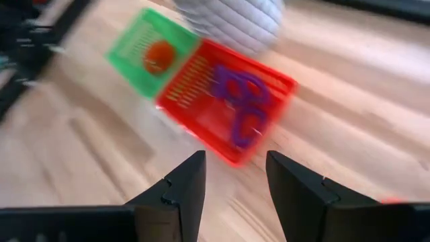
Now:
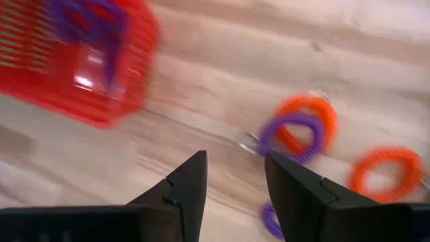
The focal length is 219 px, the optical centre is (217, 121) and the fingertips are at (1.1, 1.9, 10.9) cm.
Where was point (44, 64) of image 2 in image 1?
[188, 103]
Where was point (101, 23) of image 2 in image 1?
[248, 95]
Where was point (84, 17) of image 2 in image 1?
[236, 86]
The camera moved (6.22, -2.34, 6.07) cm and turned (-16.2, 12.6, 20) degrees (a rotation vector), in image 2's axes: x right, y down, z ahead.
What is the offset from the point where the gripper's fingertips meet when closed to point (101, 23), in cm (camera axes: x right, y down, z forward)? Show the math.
In image 1: (248, 95)
Lens distortion: small
With the camera's turn undone = (248, 95) rotated by (16.2, -12.6, -20) degrees = (178, 28)
Parallax in x = 178 - 101 = 77 px
Pixels from centre = 178 - 217 = -39 px
Depth = (focal length * move right - pixels from centre * move ahead) / parallax = (219 * 6.22 - (-39) * 6.07) / 77 = (1362.18 - (-236.73)) / 77 = 1598.91 / 77 = 20.8 cm
Right of the camera = (x - centre x) * depth / focal length = (101 - 217) * 20.8 / 219 = -11.0 cm
Down from the camera = (y - centre y) * depth / focal length = (23 - 121) * 20.8 / 219 = -9.3 cm
From the fingertips = (right, down, depth) - fingertips = (-11.0, -9.3, 20.8) - (1.1, 1.9, 10.9) = (-12.1, -11.2, 9.9) cm
Between the fingers? no
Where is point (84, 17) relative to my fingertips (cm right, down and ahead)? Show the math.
In image 1: (236, 86)
Lens distortion: small
With the camera's turn undone = (236, 86) rotated by (16.2, -12.6, -20) degrees = (162, 22)
Parallax in x = 162 - 84 = 78 px
Pixels from centre = 162 - 217 = -55 px
Depth = (focal length * move right - pixels from centre * move ahead) / parallax = (219 * 6.22 - (-55) * 6.07) / 78 = (1362.18 - (-333.85)) / 78 = 1696.03 / 78 = 21.7 cm
Right of the camera: about -13.4 cm
Down from the camera: about -10.5 cm
From the fingertips = (right, down, depth) - fingertips = (-13.4, -10.5, 21.7) - (1.1, 1.9, 10.9) = (-14.5, -12.4, 10.8) cm
Between the fingers? no
